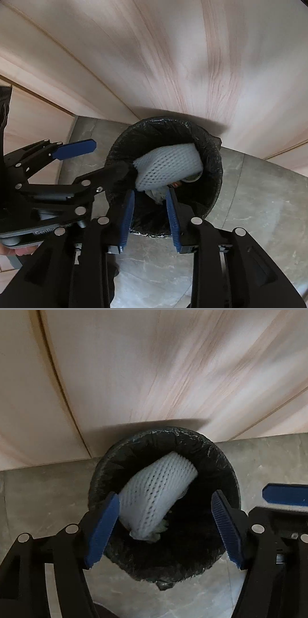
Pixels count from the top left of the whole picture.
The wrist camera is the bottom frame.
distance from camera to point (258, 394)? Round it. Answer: ~0.20 meters.
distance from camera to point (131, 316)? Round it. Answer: ~0.08 meters.
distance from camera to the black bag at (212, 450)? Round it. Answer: ~0.25 meters.
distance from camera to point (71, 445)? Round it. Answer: ~0.26 meters.
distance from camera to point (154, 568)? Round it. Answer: ~0.21 meters.
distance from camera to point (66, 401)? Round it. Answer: ~0.15 meters.
